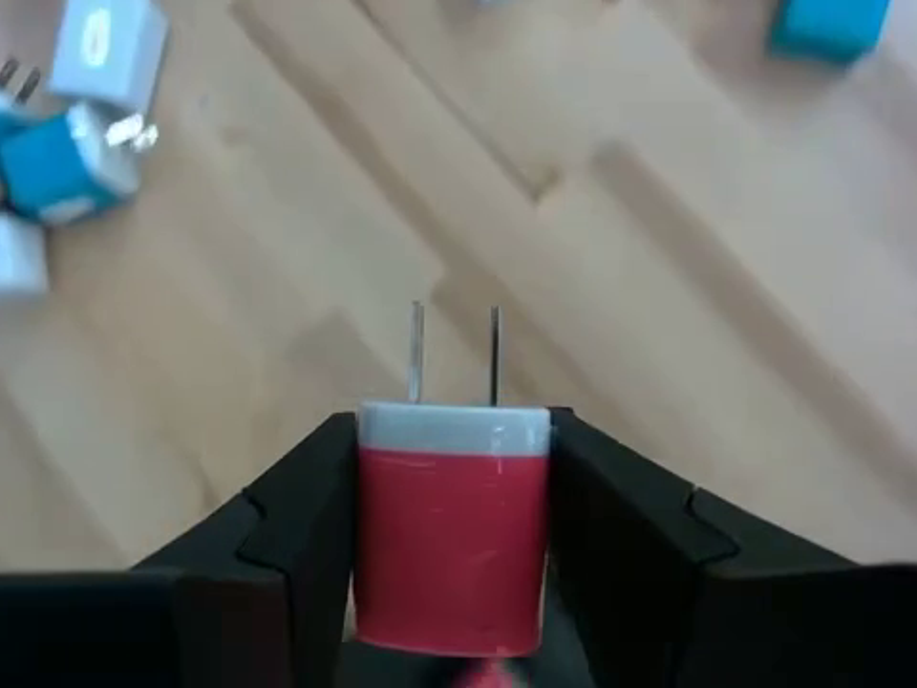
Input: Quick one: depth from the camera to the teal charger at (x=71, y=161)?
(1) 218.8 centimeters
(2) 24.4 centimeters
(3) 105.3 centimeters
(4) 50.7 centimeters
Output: 2
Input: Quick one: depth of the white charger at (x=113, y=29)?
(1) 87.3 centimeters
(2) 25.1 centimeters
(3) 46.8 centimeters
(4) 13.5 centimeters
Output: 2
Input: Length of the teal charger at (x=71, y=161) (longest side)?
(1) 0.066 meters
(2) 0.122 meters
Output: 1
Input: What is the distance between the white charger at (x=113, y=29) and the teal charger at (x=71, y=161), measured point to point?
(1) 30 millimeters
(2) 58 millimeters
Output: 2
